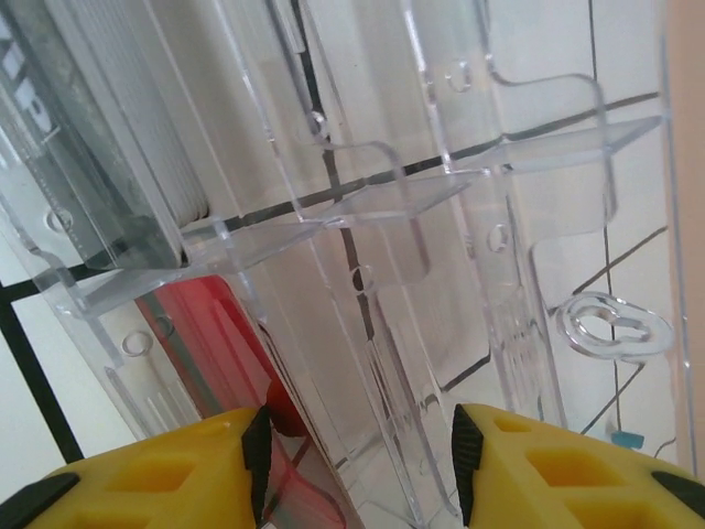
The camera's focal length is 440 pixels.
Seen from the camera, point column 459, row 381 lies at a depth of 20.3 centimetres.
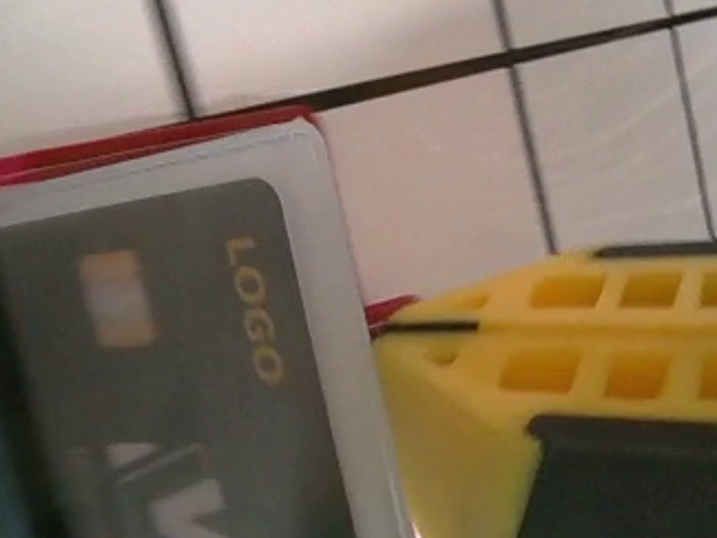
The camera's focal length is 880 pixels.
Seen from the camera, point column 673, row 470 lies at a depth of 9.3 centimetres.
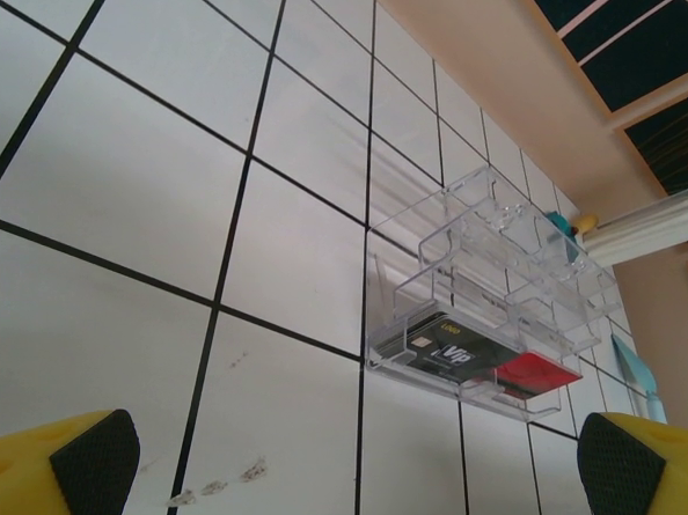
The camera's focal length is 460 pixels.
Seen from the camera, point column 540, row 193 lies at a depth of 64.2 centimetres.
